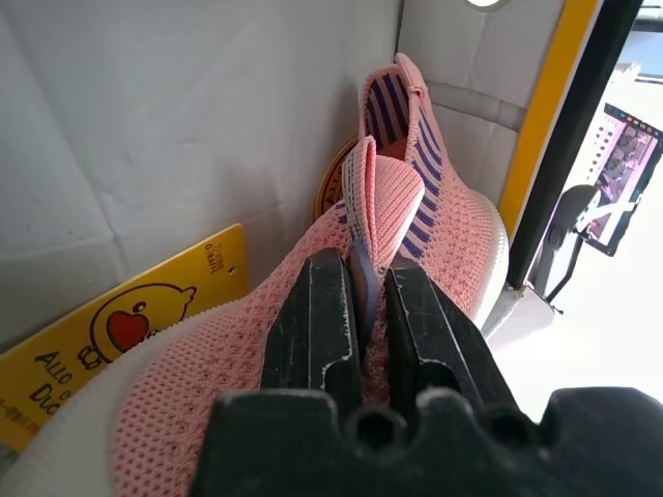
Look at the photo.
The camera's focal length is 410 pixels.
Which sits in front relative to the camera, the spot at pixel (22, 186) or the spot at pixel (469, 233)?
the spot at pixel (22, 186)

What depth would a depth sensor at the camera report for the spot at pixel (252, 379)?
about 9.4 centimeters

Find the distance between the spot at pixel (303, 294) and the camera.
about 8.4 centimeters

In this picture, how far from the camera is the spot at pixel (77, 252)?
about 9.5 centimeters

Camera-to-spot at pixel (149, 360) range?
about 10.1 centimeters

